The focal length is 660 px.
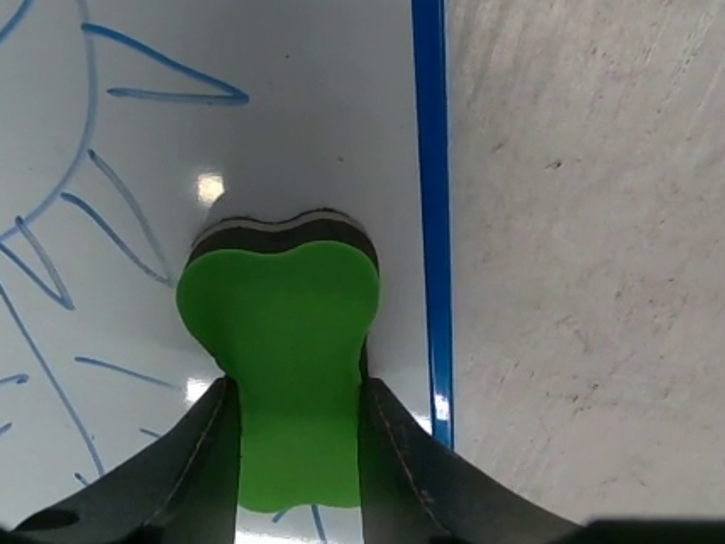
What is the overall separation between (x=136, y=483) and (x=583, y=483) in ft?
0.450

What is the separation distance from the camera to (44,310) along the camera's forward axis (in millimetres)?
151

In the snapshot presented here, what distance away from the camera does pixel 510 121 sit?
0.439 ft

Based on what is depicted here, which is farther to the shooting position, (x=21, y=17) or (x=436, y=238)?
(x=436, y=238)

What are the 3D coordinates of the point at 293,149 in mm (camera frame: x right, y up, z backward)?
(-14, 24, -135)

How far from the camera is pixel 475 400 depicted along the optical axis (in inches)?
6.58

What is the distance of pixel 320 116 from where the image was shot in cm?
13.2

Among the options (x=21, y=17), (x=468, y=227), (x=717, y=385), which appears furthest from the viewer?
(x=717, y=385)

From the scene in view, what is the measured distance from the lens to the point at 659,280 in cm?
15.2

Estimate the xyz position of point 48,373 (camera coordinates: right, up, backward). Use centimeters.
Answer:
(-8.0, -2.6, -16.0)

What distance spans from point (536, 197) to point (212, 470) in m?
0.087

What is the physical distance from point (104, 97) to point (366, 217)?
0.191 ft

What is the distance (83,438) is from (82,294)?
46 millimetres

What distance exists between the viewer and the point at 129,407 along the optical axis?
0.543 feet

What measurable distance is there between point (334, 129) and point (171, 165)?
3.4 cm

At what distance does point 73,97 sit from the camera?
0.421ft

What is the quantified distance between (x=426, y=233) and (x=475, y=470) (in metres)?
0.063

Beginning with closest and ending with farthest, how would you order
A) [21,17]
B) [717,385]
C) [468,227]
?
[21,17] < [468,227] < [717,385]

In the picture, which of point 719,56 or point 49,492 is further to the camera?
point 49,492

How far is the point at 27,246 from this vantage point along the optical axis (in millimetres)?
143

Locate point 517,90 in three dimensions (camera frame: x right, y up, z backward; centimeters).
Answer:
(2.9, 3.4, -13.1)

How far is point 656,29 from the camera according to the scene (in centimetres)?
12.7

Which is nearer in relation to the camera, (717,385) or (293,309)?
(293,309)
